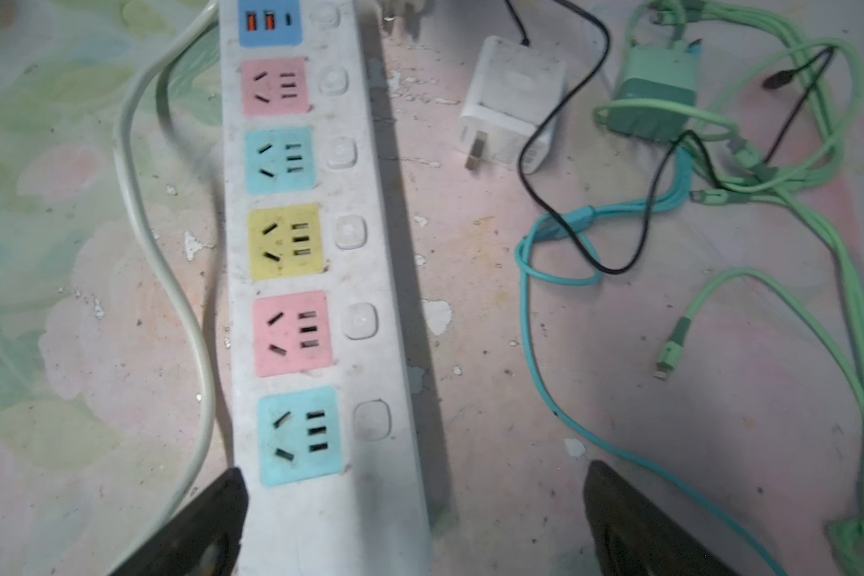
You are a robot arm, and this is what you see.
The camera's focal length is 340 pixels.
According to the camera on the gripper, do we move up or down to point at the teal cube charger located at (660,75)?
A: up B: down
A
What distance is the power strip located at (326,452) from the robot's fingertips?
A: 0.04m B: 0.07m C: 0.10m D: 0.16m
B
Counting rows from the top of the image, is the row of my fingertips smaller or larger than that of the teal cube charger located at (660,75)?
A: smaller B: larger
B
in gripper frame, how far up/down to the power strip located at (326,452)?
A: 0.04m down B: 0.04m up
A
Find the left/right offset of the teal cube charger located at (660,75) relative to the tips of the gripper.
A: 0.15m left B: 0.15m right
B
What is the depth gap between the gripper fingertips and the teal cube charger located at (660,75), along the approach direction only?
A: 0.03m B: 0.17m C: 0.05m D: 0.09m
B
